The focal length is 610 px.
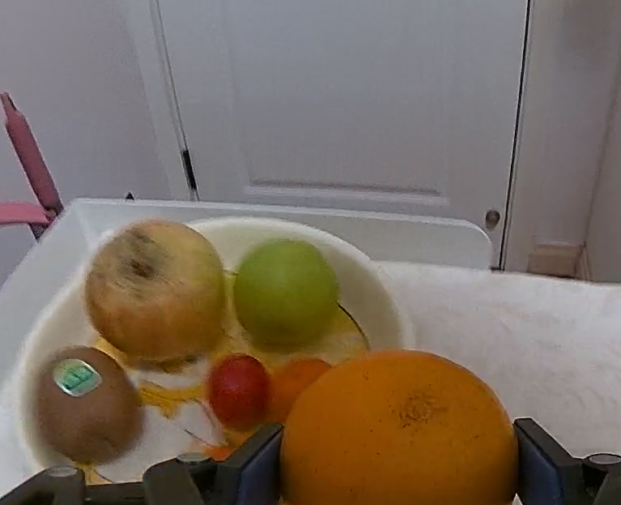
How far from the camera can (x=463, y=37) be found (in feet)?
3.548

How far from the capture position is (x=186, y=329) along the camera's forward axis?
0.910 feet

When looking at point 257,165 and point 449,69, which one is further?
point 257,165

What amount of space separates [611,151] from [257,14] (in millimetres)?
763

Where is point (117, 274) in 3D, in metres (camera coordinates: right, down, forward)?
(-0.092, 0.009, 0.278)

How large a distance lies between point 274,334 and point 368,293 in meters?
0.054

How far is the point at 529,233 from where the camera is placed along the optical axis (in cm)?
133.3

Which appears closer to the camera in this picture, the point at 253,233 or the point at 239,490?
the point at 239,490

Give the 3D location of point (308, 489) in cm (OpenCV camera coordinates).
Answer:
(-0.1, 5.0, 12.1)

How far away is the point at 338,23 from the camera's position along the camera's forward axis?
112.7 cm

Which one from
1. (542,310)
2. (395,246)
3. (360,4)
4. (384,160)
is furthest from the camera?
(384,160)

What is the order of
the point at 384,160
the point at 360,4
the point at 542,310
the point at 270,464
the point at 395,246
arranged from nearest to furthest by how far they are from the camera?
1. the point at 270,464
2. the point at 542,310
3. the point at 395,246
4. the point at 360,4
5. the point at 384,160

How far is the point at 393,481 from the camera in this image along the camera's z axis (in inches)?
4.43

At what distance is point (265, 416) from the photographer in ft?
0.849

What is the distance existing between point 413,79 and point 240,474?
3.764ft

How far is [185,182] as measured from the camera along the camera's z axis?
1.458m

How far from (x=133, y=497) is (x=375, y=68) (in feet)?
3.813

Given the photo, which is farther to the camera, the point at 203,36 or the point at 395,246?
the point at 203,36

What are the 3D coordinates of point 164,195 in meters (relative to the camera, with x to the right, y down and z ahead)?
(-0.361, -0.141, 1.458)

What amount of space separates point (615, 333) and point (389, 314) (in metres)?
0.129

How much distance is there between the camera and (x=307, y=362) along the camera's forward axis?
0.864ft

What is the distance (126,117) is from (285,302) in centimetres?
109.3

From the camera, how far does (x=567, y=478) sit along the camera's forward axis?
3.84 inches
